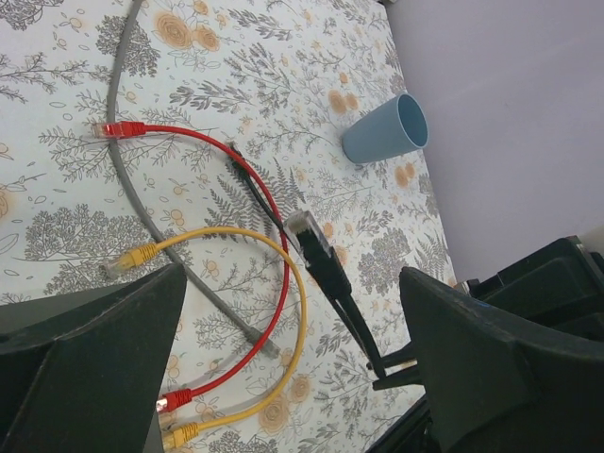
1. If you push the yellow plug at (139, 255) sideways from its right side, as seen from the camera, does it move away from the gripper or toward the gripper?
away from the gripper
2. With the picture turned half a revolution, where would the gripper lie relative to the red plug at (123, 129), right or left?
left
